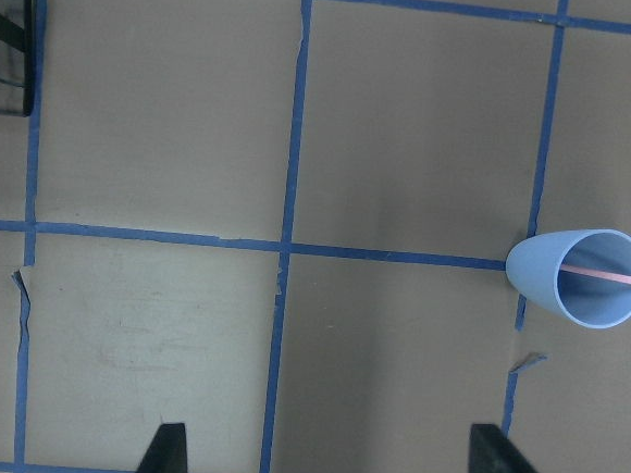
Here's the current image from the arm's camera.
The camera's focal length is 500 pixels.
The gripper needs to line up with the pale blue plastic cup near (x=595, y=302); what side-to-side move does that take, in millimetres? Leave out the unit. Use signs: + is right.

254

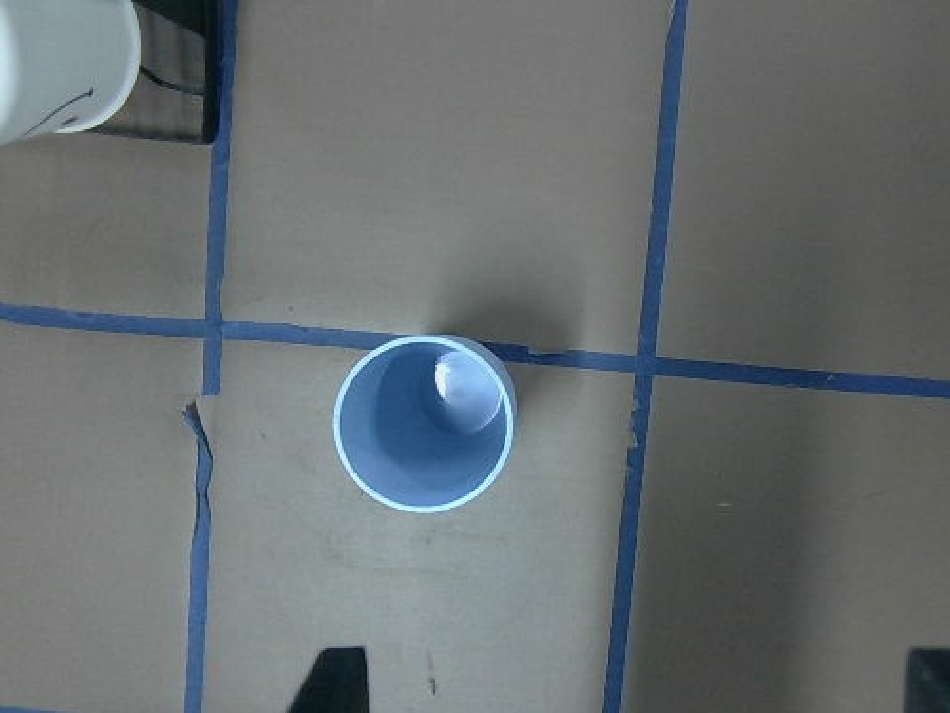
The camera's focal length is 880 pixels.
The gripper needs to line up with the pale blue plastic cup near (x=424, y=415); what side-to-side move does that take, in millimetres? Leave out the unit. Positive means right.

-90

